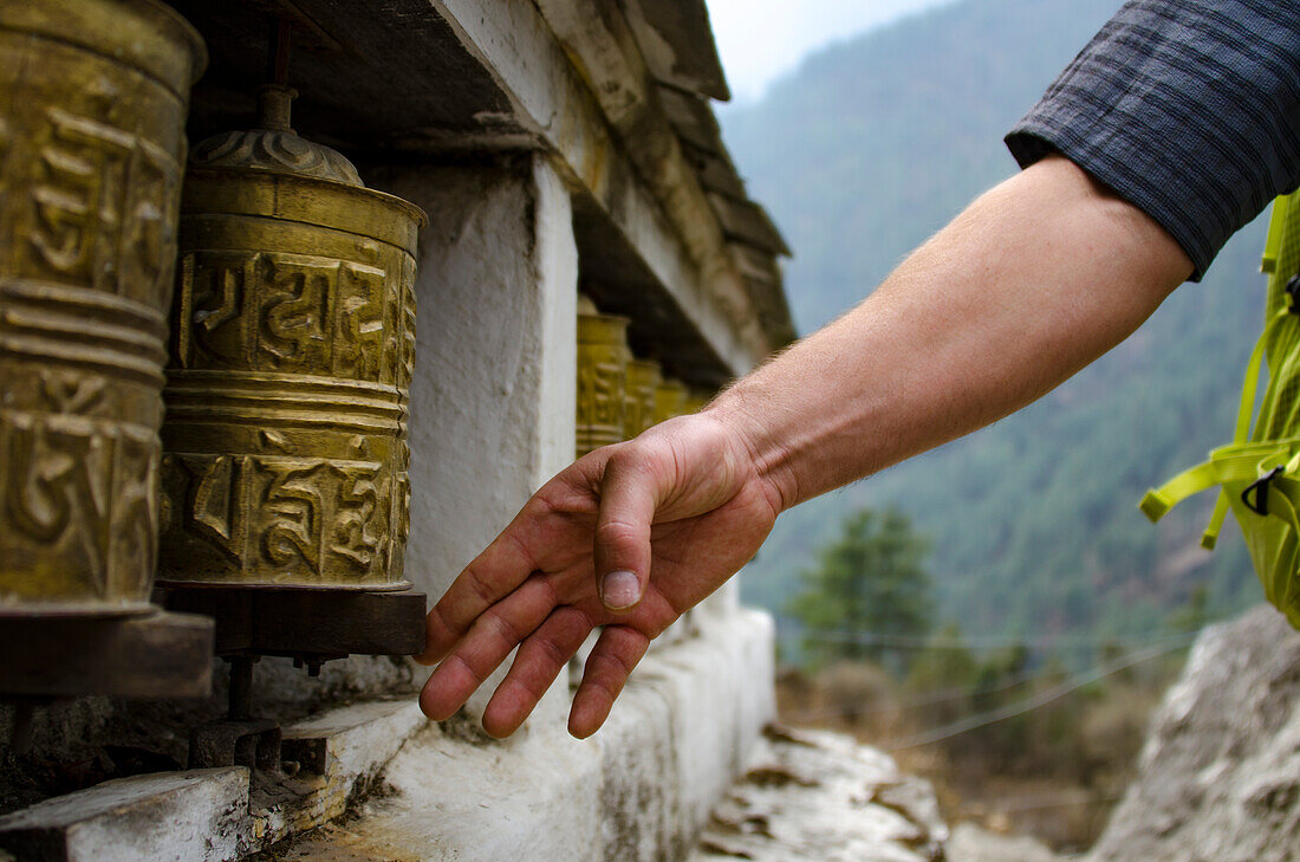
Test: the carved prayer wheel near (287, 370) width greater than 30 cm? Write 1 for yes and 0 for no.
0
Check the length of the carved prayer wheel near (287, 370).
24.0 cm
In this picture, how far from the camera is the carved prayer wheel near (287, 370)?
77.5 cm
